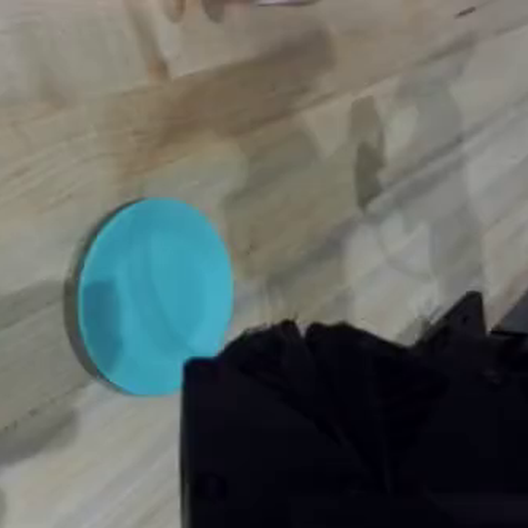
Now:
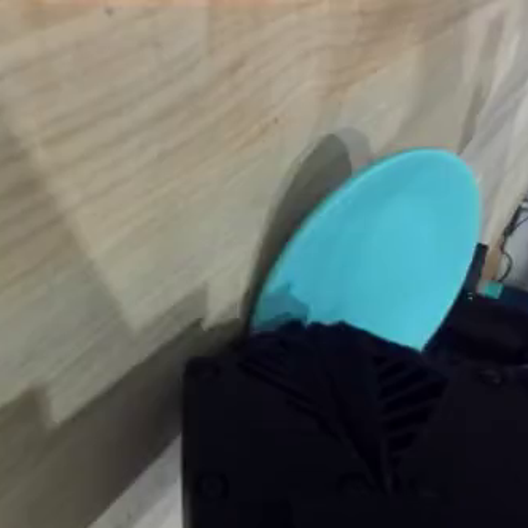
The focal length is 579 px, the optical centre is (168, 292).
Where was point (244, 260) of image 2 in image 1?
[68, 276]
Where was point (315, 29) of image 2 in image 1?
[88, 146]
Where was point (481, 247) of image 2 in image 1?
[473, 294]
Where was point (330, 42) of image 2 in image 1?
[106, 151]
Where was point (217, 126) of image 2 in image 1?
[13, 200]
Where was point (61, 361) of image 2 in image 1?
out of view
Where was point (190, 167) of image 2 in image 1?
out of view
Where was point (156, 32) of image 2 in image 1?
out of view
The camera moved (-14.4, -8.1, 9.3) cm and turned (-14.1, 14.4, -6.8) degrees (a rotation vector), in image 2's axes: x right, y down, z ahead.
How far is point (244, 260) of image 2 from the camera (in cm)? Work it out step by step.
Match in image 1: (68, 276)
Lens distortion: small
Without the rotation = (68, 276) rotated by (14.1, -14.4, 6.8) degrees = (-88, 99)
Disparity in x = -88 - 244 = -332 px
Pixels from centre = -88 - 168 = -256 px
Depth = (focal length · move right - pixels from centre · move ahead) / disparity = (579 · (-14.4) - (-256) · 9.3) / (-332) = (-8337.6 - (-2380.8)) / (-332) = -5956.8 / (-332) = 17.9 cm
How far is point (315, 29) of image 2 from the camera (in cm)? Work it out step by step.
Match in image 1: (88, 146)
Lens distortion: small
Without the rotation = (88, 146) rotated by (14.1, -14.4, 6.8) degrees = (-56, -57)
Disparity in x = -56 - 315 = -371 px
Pixels from centre = -56 - 168 = -224 px
Depth = (focal length · move right - pixels from centre · move ahead) / disparity = (579 · (-14.4) - (-224) · 9.3) / (-371) = (-8337.6 - (-2083.2)) / (-371) = -6254.4 / (-371) = 16.9 cm
